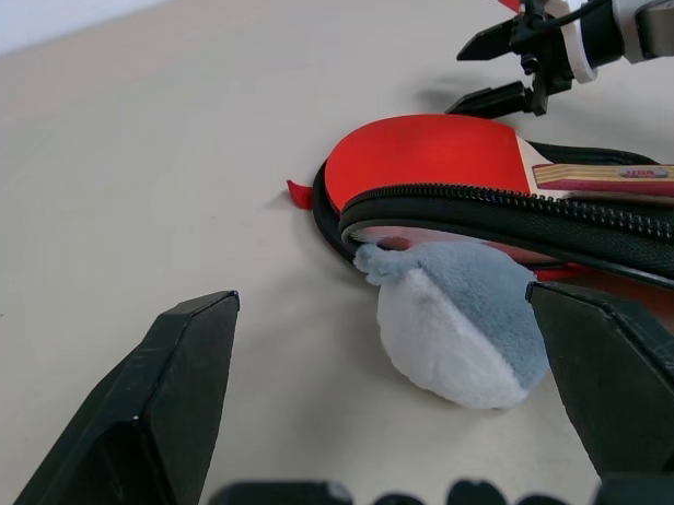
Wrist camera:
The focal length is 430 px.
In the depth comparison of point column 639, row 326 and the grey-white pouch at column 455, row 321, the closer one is point column 639, row 326.
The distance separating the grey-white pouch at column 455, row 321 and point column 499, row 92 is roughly 254 millimetres.
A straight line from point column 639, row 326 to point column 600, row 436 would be 21 millimetres long.
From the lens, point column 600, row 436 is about 75 millimetres away.
